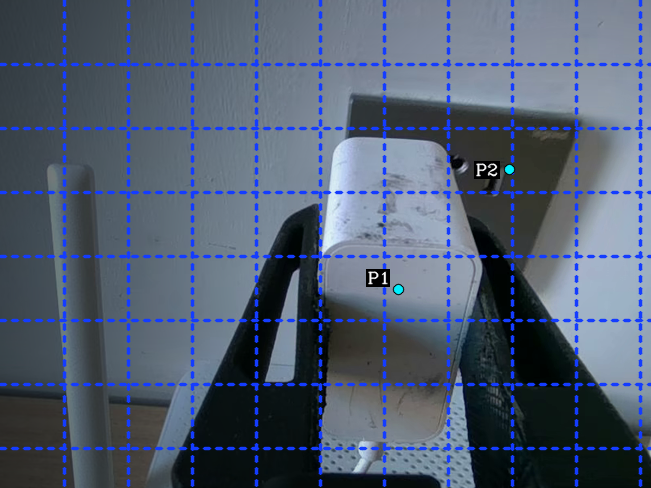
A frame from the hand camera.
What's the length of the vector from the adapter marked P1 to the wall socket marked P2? Roughly 5.2 inches
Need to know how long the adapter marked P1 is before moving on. Roughly 2.8 inches
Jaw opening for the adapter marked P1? Roughly 1.1 inches
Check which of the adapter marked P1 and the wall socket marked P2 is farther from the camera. The wall socket
